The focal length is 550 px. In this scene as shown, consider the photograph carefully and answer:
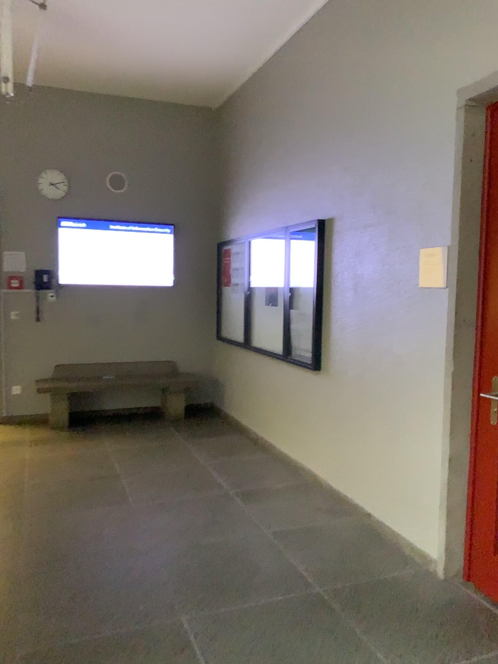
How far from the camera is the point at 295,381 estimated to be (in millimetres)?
4512

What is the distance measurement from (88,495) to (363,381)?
6.75 feet

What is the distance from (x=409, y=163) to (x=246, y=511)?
7.83 ft

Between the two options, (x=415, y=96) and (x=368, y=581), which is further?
(x=415, y=96)

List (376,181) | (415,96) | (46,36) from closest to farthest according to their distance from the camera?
(415,96), (376,181), (46,36)

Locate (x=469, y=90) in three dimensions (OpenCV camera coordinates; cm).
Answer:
(104, -110, 258)

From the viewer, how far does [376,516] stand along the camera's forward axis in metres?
3.41

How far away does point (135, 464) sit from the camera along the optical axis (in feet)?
14.8

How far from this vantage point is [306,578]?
2828mm

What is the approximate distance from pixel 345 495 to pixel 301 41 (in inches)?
136

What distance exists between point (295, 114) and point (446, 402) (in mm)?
2730

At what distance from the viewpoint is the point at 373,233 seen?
343cm

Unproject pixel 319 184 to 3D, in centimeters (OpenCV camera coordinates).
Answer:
(53, -104, 409)

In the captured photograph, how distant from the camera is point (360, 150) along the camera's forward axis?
3.55m

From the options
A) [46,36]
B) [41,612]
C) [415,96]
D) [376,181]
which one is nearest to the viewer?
[41,612]

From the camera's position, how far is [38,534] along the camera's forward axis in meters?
3.26

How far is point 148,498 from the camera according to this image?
3.83 meters

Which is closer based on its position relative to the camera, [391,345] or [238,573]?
[238,573]

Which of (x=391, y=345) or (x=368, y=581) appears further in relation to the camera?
(x=391, y=345)

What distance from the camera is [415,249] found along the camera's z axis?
305cm

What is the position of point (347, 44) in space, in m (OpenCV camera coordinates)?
(0.67, -1.88, 3.70)

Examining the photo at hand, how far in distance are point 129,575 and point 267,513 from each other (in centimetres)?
108

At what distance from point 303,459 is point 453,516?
5.49ft
